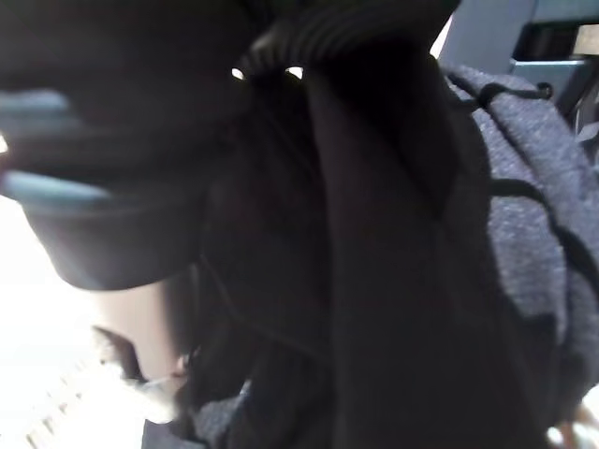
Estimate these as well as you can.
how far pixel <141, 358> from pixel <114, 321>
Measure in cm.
Roughly 1.7 cm in a straight line.
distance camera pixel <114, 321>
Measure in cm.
I'd say 10.6 cm.
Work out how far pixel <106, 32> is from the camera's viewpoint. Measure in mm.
79 mm or so.
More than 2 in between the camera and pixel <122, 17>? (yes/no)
yes
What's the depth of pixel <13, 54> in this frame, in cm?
7.9 cm.
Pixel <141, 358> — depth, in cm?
Somewhere near 10.9 cm.
